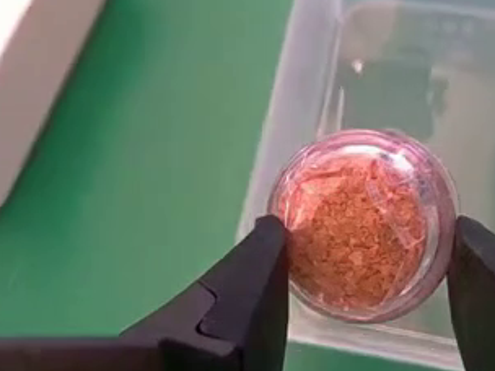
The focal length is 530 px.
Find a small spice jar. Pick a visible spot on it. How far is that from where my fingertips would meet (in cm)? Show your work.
Where the fingertips would meet: at (355, 245), depth ≈ 11.0 cm
Small spice jar: at (363, 196), depth ≈ 10.1 cm
Forward = object depth - fingertip depth = 10.1 - 11.0 = -0.9 cm
Right of the fingertips ≈ 0.1 cm
Down from the fingertips ≈ -1.1 cm
Total distance = sqrt(forward^2 + right^2 + down^2) = sqrt((-0.9)^2 + 0.1^2 + (-1.1)^2) = 1.4 cm
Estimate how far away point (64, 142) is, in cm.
28.4
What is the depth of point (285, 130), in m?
0.272
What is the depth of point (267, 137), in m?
0.268
